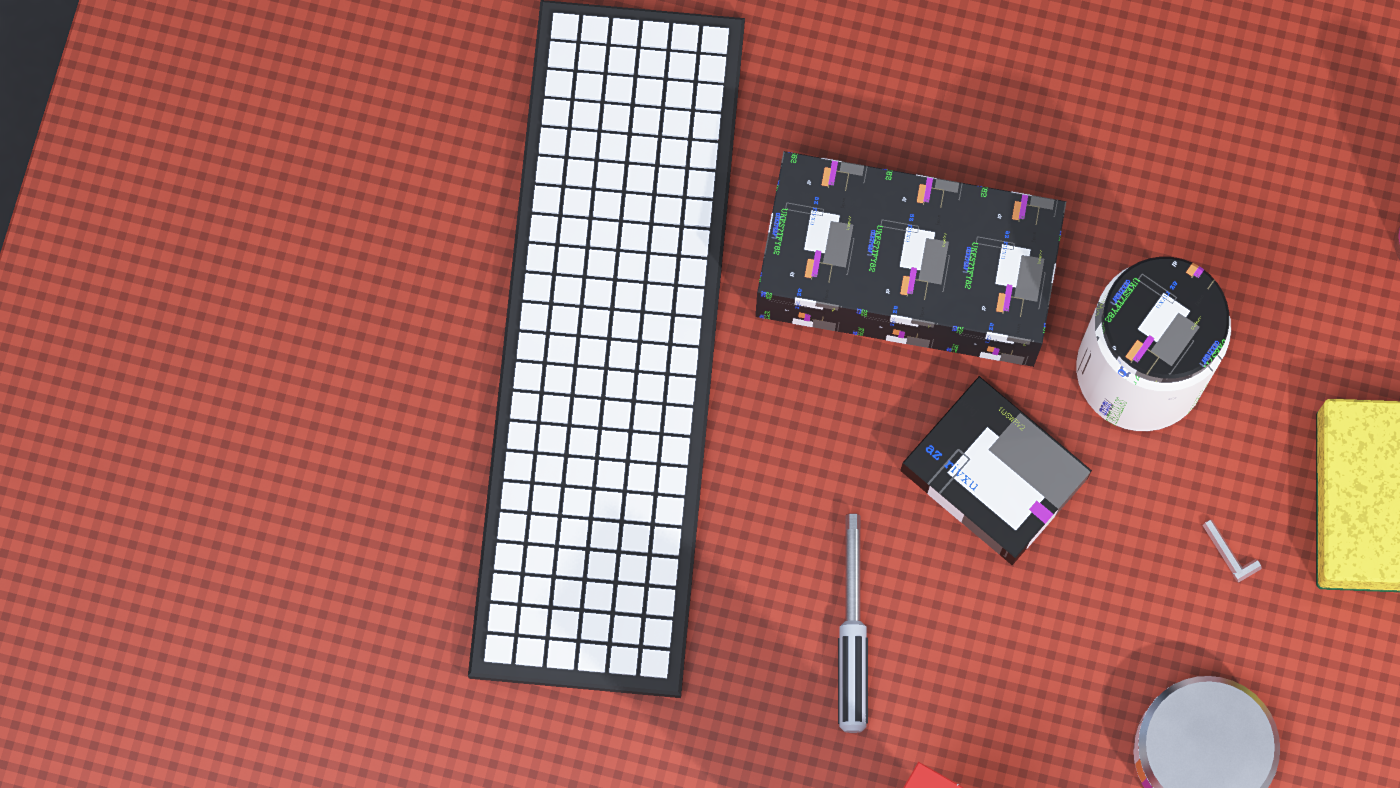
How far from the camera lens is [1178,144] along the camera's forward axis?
7.847ft

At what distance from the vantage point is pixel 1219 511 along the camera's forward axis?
233.8 cm

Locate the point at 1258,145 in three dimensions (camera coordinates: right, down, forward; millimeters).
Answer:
(352, -157, 2392)

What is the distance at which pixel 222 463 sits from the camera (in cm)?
234.2

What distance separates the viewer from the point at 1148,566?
233.0 cm

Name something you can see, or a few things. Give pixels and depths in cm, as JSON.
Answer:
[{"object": "jar", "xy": [1153, 343], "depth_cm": 222.4}, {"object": "box", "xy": [910, 259], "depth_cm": 231.0}]

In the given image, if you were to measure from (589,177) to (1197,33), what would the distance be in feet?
1.308

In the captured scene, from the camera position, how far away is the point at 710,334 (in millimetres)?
2348

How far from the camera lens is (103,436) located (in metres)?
2.346

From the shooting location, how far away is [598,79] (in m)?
2.382

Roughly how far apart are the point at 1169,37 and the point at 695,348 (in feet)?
1.200

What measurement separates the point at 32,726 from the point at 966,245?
63.9 cm

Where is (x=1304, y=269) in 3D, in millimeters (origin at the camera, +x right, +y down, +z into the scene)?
(378, -78, 2373)

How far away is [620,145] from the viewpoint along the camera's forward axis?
7.783 ft

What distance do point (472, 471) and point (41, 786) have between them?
0.324 meters
